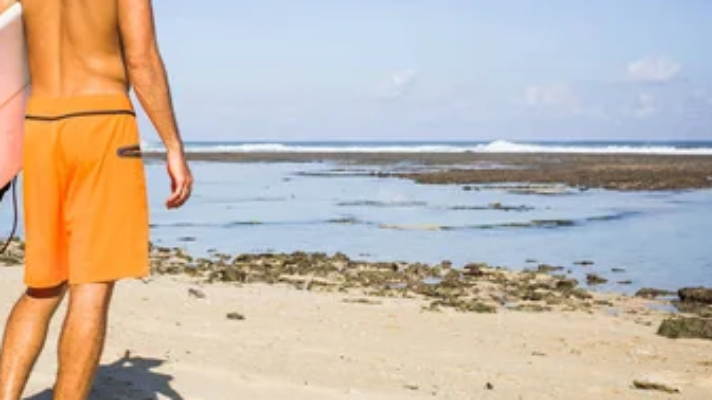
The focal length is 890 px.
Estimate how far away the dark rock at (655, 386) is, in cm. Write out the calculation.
Opposite edges: (631, 383), (680, 389)
True size: about 32.9 cm
Size in the image = sqrt((680 - 631)^2 + (389 - 383)^2) = 49 px
Distance from the camera = focal length * true size / size in the image = 890 * 32.9 / 49 = 597.6 cm
